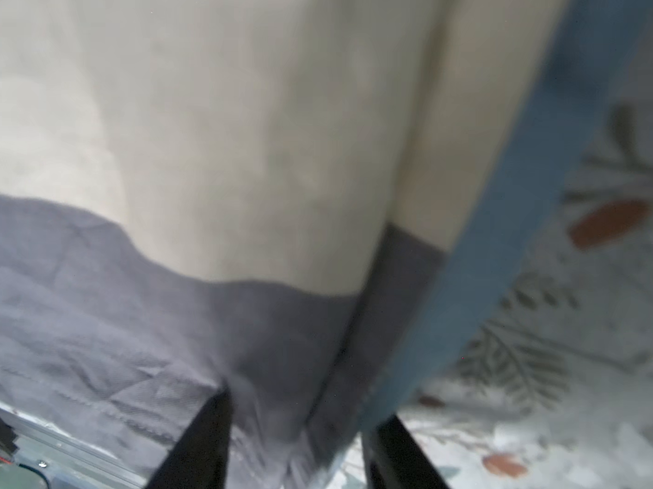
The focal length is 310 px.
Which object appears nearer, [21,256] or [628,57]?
[628,57]

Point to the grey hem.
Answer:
[157,338]

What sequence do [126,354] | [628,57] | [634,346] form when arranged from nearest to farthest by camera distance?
[628,57], [634,346], [126,354]

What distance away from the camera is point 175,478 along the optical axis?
0.200ft

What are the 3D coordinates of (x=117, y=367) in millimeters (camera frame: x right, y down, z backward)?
(-65, 36, -92)

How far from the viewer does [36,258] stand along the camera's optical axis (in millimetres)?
71

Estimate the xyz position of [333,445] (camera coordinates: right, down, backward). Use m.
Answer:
(0.002, 0.055, -0.093)

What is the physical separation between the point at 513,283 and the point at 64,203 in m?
0.094

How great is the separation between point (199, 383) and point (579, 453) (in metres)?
0.104

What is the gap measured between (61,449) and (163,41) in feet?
1.098

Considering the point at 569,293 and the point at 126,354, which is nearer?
the point at 569,293

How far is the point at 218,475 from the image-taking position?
82 mm

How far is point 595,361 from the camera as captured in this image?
7.1cm

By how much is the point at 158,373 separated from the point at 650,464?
13.0cm

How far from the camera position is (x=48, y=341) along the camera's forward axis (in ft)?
0.298

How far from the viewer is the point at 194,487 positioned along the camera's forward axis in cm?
6.3

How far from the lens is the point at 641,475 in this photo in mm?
87

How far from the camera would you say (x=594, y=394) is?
76mm
